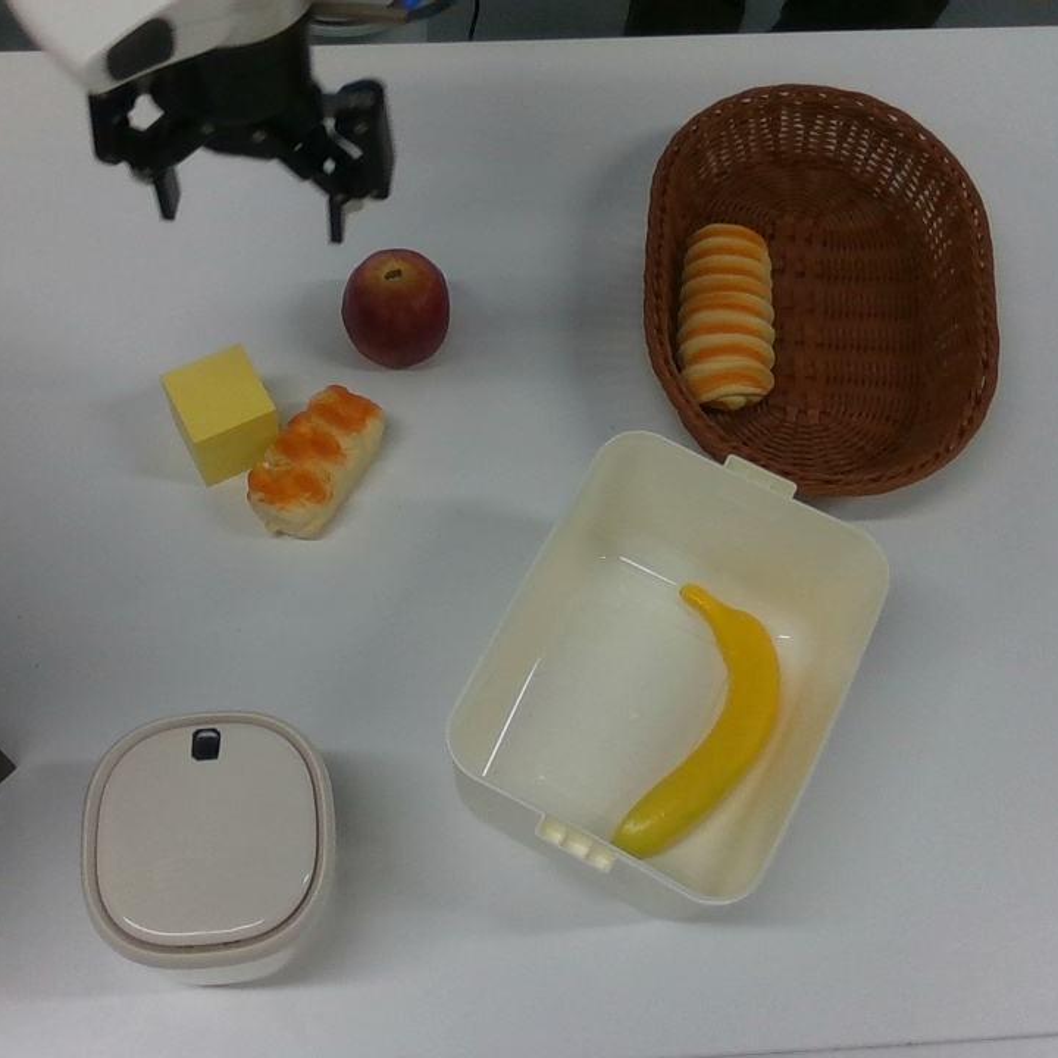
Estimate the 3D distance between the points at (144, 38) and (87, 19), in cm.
2.3
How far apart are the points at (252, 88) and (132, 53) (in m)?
0.069
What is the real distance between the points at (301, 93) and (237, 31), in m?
0.071
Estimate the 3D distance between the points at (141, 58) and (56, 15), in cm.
3.5
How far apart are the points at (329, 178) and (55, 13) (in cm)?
17.8
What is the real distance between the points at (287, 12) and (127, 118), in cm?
15.6
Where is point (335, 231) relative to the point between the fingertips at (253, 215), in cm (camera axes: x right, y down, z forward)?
4.6, 1.2, -1.4
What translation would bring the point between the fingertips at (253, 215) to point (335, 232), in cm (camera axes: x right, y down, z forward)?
4.6, 1.3, -1.4
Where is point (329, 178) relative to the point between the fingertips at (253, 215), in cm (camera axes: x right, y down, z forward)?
4.6, -0.5, -5.5
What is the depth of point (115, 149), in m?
0.659
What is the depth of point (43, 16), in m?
0.513
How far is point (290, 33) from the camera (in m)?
0.566
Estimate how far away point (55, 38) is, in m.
0.511
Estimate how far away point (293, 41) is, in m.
0.575
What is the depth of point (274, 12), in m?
0.538
